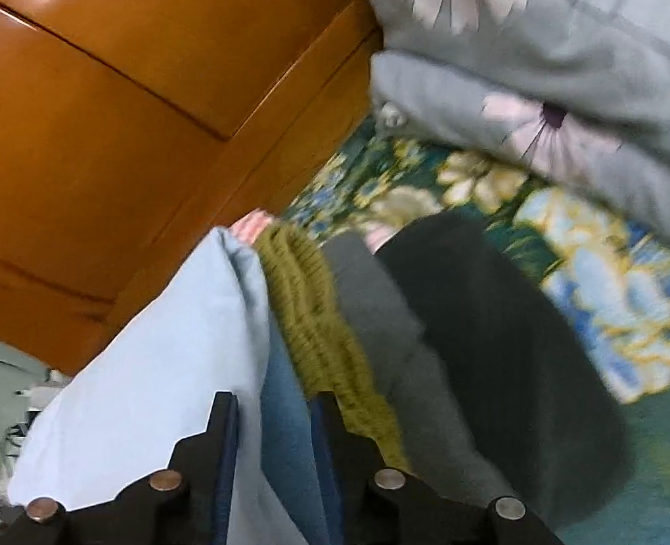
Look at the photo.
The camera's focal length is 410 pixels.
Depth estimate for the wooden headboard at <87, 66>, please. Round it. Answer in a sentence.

From where the picture was taken, the wooden headboard at <87, 66> is about 32cm away.

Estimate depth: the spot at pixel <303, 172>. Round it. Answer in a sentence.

Along the camera's viewing axis, the spot at pixel <303, 172> is 49cm out.

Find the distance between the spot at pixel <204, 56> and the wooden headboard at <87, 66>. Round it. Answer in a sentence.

The distance of the spot at pixel <204, 56> from the wooden headboard at <87, 66> is about 13cm.

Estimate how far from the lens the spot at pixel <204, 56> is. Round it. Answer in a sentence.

The z-distance from the camera to the spot at pixel <204, 56> is 36cm.

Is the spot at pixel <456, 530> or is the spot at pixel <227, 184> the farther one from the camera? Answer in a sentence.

In this photo, of the spot at pixel <456, 530> and the spot at pixel <227, 184>, the more distant one is the spot at pixel <227, 184>.

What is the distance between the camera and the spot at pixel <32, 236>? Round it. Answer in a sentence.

Looking through the camera, the spot at pixel <32, 236> is about 38cm away.

